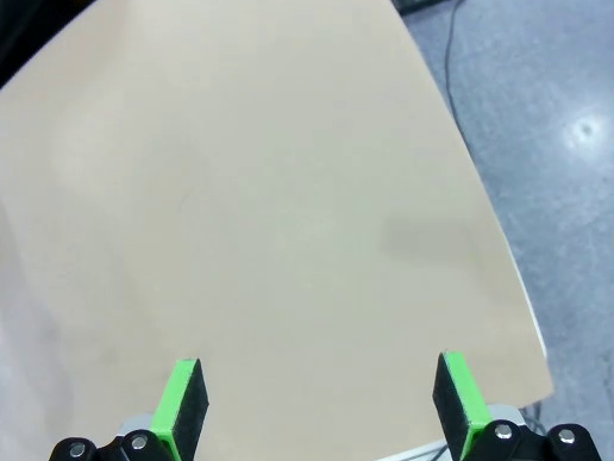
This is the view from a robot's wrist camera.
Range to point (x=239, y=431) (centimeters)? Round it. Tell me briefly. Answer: 42 cm or so.
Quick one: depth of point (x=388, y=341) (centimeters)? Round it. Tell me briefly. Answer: Somewhere near 38 cm.
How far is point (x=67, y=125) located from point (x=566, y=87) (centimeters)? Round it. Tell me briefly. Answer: Looks like 130 cm.
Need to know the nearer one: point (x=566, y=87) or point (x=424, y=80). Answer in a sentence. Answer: The closer one is point (x=424, y=80).
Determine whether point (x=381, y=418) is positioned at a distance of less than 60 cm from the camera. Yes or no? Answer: Yes
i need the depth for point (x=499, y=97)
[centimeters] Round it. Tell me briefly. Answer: Looks like 116 cm.
